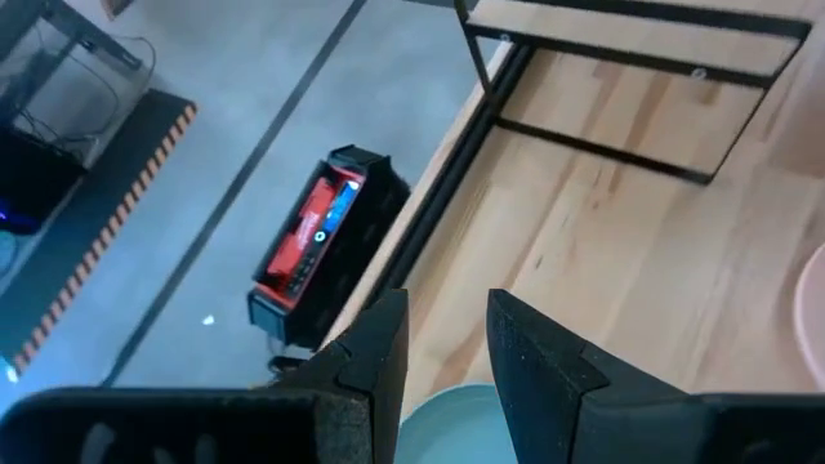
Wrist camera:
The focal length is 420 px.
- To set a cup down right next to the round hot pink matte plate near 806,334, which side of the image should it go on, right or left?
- right
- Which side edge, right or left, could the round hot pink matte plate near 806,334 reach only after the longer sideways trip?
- left
